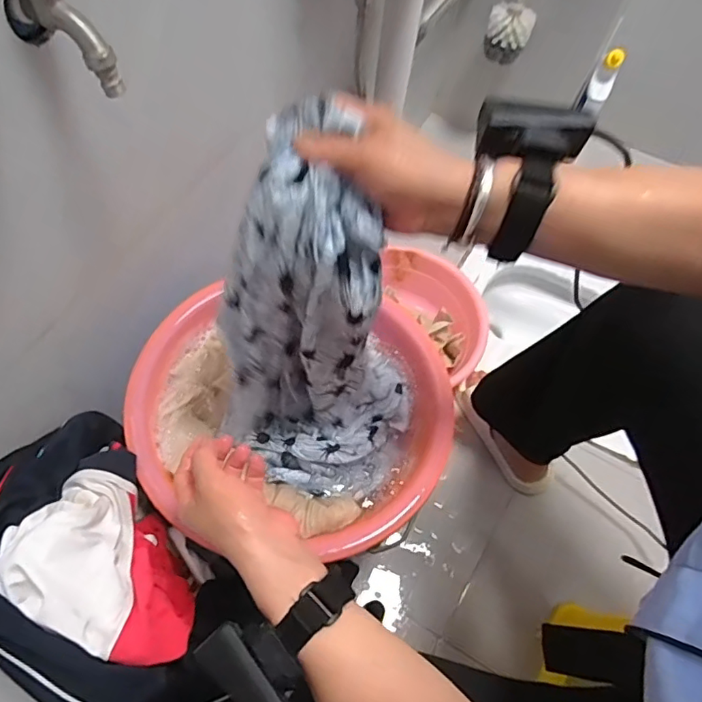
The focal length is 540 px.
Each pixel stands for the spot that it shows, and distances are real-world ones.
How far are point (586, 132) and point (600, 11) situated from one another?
40.33 inches

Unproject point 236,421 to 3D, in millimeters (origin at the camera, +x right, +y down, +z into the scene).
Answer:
(-129, 80, 586)

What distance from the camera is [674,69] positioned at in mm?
1251

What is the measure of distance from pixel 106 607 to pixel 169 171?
0.411 metres

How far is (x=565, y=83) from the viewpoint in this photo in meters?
1.337

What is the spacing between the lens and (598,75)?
112.7 centimetres

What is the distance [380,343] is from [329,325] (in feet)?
0.780

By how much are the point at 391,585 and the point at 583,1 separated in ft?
3.844

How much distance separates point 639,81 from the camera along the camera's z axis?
50.48 inches

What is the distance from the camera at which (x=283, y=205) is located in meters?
0.381

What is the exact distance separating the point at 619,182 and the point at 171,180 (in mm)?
404

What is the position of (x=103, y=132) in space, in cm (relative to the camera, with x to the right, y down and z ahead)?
(-21.9, -18.7, 48.1)

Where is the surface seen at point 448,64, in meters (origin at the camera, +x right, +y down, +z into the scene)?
(0.202, -0.615, 1.279)

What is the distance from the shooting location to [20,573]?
0.409m

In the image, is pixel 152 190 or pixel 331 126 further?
pixel 152 190

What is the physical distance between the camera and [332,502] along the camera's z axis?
563 mm

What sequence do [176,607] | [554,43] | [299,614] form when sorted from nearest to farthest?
1. [299,614]
2. [176,607]
3. [554,43]

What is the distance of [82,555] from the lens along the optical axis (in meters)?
0.432

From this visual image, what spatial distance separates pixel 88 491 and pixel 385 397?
1.075ft

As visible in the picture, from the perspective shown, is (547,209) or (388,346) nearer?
(547,209)

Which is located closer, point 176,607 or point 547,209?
point 547,209

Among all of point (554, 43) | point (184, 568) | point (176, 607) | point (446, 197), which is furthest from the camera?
point (554, 43)

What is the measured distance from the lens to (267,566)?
0.335 metres
